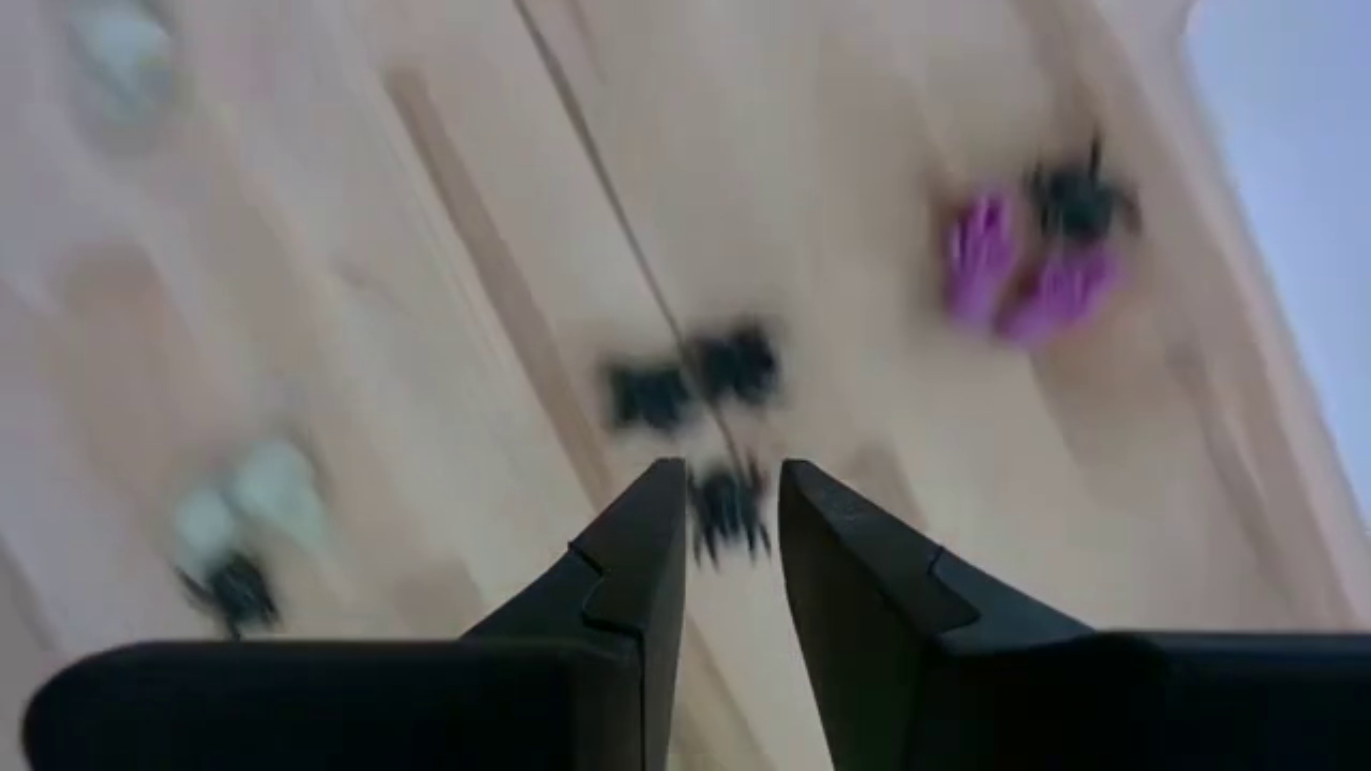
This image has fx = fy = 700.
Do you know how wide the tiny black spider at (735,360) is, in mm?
22 mm
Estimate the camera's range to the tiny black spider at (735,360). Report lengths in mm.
196 mm
